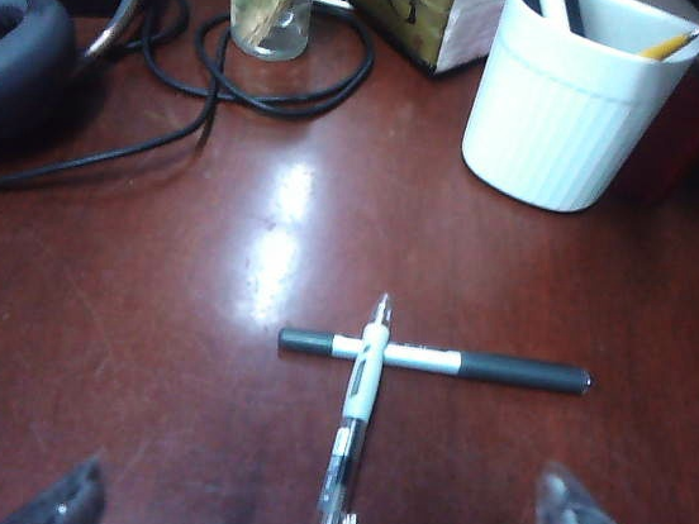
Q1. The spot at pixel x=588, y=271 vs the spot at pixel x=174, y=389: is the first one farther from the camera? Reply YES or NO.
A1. YES.

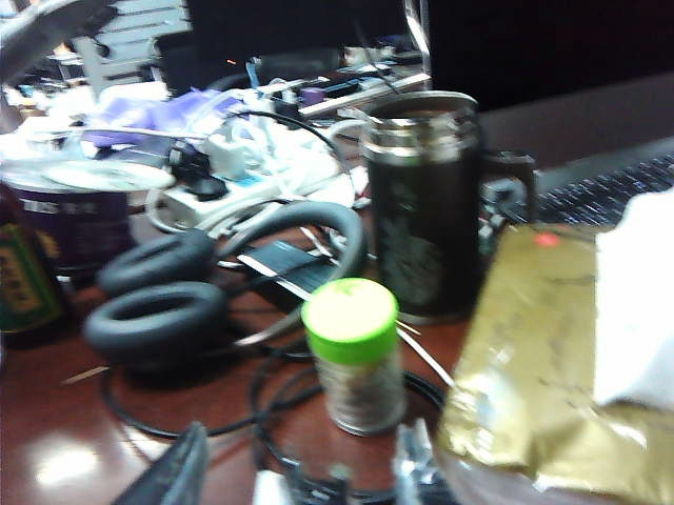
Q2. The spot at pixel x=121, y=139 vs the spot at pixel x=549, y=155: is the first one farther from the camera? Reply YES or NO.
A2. YES.

